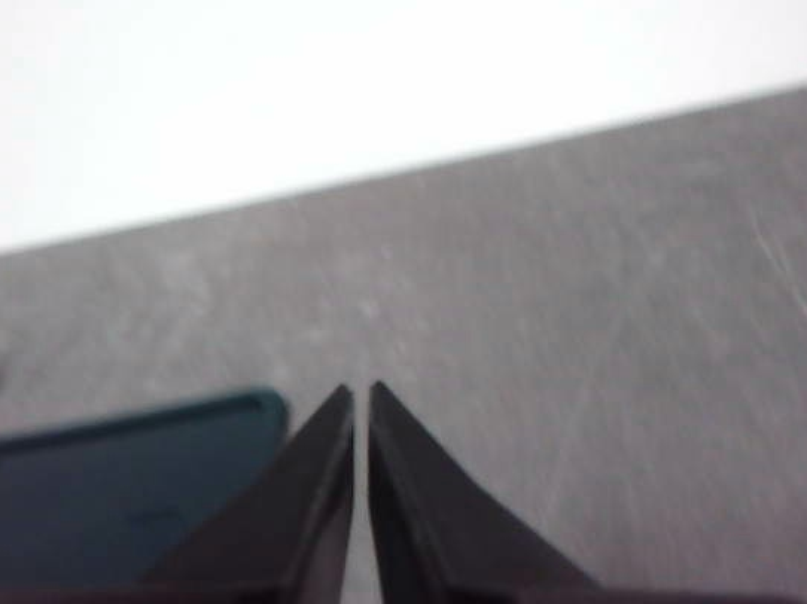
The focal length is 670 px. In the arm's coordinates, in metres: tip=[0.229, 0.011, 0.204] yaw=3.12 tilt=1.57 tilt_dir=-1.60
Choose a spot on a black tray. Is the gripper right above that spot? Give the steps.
Black tray: pixel (94, 500)
Going straight down, the gripper lands: below the picture
Error right in the picture ≈ -0.197 m
Error up in the picture ≈ 0.201 m
Picture right, in the arm's axes = (cos(yaw), sin(yaw)) = (cos(3.12), sin(3.12)) = (-1.000, 0.022)
Picture up, in the arm's axes = (-sin(yaw), cos(yaw)) = (-0.022, -1.000)
Move = error right × picture right + error up × picture up = -0.197 × (-1.000, 0.022) + 0.201 × (-0.022, -1.000) = (0.193, -0.205) m
Target = tip + move = (0.229, 0.011) + (0.193, -0.205) = (0.422, -0.194) m
Length of the move = √(0.193² + (-0.205)²) = 0.282 m
Lined up (within 0.02 m)? 0.282 ≥ 0.02, so no
